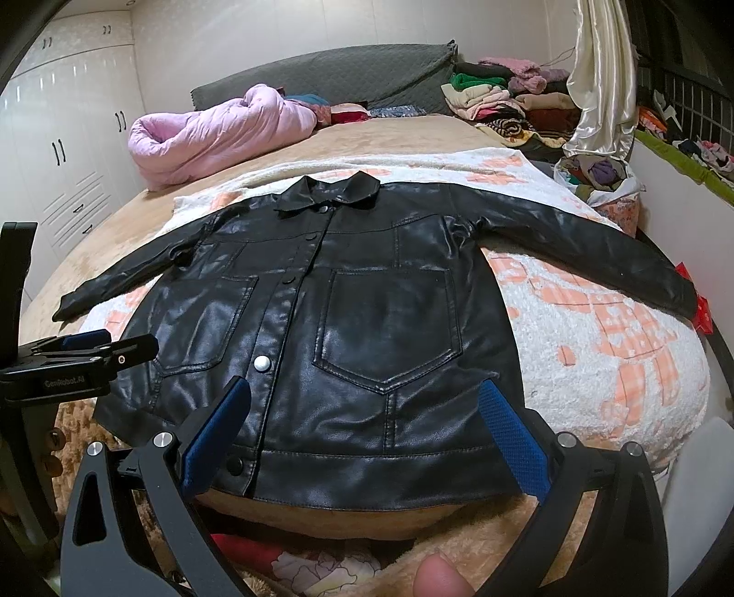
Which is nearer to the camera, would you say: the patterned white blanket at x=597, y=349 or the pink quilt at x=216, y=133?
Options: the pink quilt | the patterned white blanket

the patterned white blanket

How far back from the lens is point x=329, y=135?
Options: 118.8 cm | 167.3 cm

118.8 cm

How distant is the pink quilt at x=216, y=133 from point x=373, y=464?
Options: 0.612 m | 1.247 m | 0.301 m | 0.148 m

1.247 m

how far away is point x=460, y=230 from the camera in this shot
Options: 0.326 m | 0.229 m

0.326 m

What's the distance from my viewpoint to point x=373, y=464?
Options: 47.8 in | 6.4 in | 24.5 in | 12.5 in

6.4 in

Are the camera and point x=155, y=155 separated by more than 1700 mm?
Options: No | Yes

No

